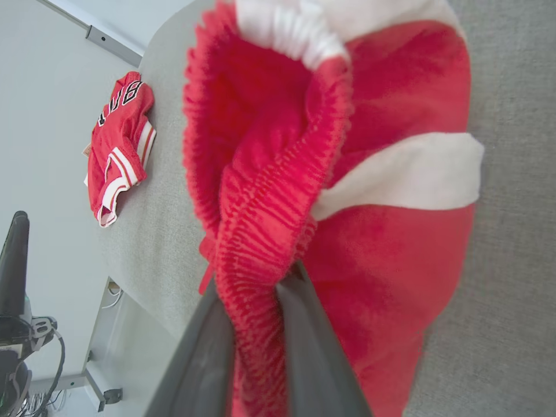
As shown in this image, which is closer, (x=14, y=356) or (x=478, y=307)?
(x=478, y=307)

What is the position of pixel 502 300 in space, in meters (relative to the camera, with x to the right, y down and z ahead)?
(0.102, 0.042, 0.129)

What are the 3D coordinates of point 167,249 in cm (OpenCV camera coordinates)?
(-12.8, 4.8, 32.5)

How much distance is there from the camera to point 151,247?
35.4 cm

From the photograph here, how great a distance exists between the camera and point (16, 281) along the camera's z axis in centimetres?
25.4

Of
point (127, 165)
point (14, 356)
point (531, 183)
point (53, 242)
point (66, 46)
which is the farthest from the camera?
point (53, 242)

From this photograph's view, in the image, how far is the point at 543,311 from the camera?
0.120 metres

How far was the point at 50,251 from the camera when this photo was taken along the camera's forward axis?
887mm

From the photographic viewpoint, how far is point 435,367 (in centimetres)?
14.3

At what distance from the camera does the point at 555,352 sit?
0.378 ft

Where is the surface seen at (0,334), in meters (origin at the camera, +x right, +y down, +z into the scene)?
(-0.264, 0.121, 0.251)

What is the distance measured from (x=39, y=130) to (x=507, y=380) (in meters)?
1.037

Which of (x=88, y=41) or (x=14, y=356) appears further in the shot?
(x=88, y=41)

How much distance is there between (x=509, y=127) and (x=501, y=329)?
0.314ft

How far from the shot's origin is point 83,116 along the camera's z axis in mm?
818

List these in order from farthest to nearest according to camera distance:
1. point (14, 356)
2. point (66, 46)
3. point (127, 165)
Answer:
point (66, 46), point (127, 165), point (14, 356)

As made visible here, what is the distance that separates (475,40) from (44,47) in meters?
0.964

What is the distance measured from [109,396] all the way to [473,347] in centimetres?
135.8

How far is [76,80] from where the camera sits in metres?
0.779

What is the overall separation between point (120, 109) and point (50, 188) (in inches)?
25.13

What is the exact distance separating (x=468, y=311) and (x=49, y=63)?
3.292ft

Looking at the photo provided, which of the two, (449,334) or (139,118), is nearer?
(449,334)

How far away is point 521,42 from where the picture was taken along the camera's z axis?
14.1 centimetres
